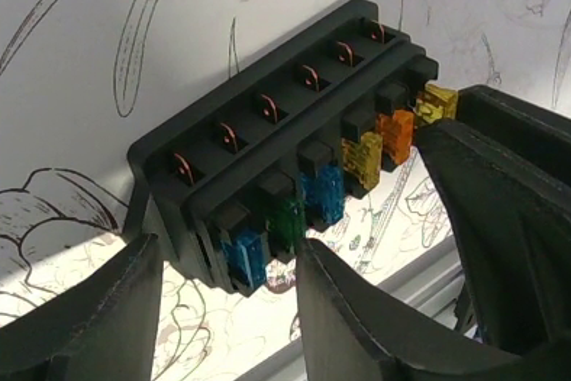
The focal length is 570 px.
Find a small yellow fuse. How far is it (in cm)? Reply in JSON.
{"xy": [360, 155], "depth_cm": 16.7}
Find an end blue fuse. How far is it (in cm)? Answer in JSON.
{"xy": [244, 255], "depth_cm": 14.3}
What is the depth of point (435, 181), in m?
0.170
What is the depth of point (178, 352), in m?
0.205
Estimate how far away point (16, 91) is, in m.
0.120
